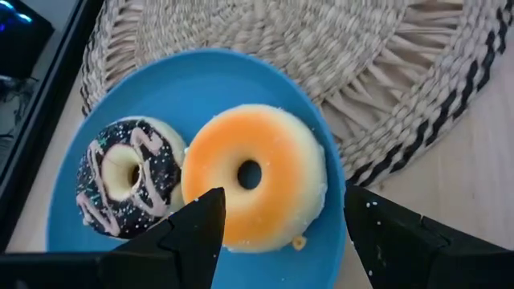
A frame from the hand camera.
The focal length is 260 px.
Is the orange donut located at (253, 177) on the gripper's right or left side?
left
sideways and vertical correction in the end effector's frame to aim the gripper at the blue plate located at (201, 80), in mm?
left: 51mm, then up: 37mm
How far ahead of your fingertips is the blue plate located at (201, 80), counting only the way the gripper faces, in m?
0.091m
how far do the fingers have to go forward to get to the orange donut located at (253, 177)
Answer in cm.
3.6cm
